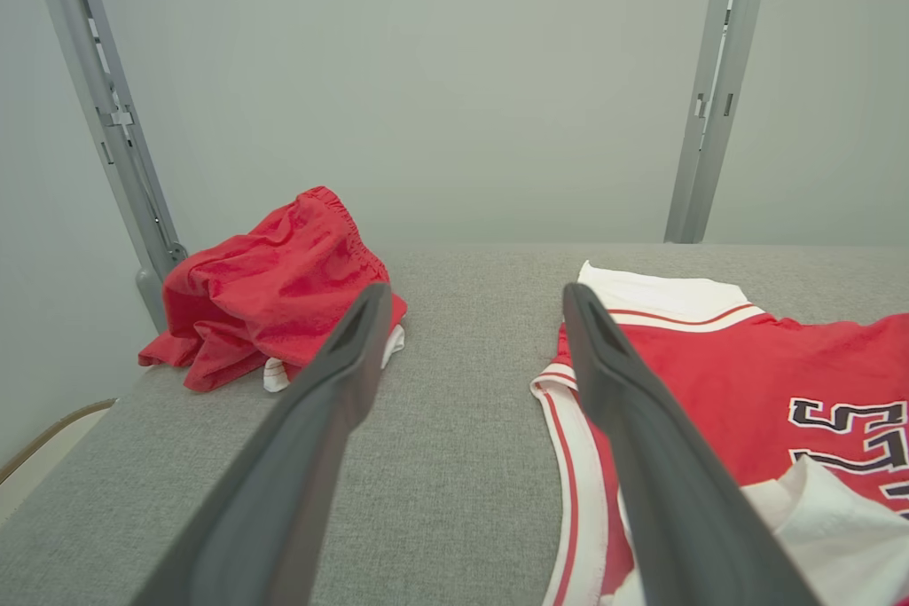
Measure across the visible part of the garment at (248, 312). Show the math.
Physical span ≈ 17.8 cm
Endpoints: (171, 364), (359, 238)
Apparent span = sqrt((359 - 171)^2 + (364 - 238)^2) = 226 px
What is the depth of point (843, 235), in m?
0.766
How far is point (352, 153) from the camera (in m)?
0.759
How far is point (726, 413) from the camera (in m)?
0.258
